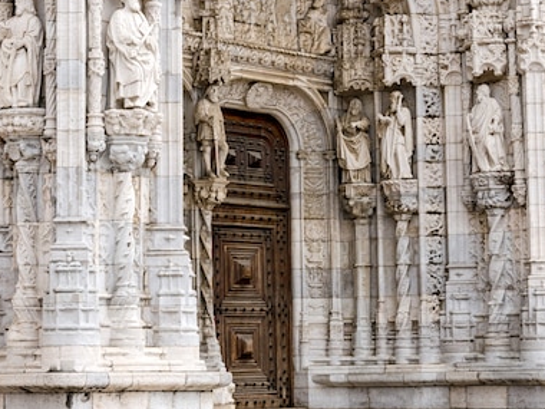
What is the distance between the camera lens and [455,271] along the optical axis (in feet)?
71.4

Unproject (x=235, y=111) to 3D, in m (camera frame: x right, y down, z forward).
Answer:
(-0.49, -1.24, 22.06)

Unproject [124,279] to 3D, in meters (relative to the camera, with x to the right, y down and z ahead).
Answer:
(-1.45, 0.73, 16.27)

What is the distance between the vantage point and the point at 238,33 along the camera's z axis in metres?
21.8

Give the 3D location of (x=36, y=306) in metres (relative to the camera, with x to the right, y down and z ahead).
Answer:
(-2.28, 0.99, 16.07)

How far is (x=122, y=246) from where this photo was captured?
16282mm

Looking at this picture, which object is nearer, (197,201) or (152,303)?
(152,303)

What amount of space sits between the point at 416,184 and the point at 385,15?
2.37 meters

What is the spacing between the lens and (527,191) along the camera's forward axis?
21176mm

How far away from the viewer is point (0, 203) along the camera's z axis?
54.5ft

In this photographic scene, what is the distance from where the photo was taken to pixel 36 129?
53.2 feet

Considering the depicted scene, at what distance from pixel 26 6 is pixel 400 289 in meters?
7.55

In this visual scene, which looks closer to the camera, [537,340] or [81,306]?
[81,306]

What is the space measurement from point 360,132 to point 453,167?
1413mm

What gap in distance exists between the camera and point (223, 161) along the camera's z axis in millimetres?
20793

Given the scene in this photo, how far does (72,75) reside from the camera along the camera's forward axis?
16.0 metres

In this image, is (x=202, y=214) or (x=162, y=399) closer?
(x=162, y=399)

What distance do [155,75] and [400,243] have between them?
6.50 metres

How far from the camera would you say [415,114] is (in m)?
22.3

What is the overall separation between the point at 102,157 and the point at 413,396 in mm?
7007

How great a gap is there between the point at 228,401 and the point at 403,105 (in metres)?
4.81
